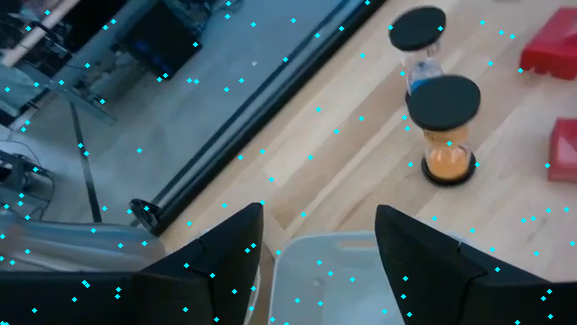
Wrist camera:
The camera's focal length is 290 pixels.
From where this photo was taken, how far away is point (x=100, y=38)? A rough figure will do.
2.33m
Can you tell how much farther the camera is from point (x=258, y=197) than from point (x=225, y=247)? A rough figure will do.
0.30m
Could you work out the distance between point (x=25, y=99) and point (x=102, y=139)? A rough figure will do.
2.36m
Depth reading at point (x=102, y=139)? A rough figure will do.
2.67m
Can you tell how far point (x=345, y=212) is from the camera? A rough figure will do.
0.31m
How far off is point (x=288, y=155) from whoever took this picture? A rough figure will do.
0.38m
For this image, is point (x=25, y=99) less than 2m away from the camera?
no
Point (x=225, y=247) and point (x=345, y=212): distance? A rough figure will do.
0.25m
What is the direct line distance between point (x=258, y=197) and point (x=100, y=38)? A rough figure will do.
2.68m
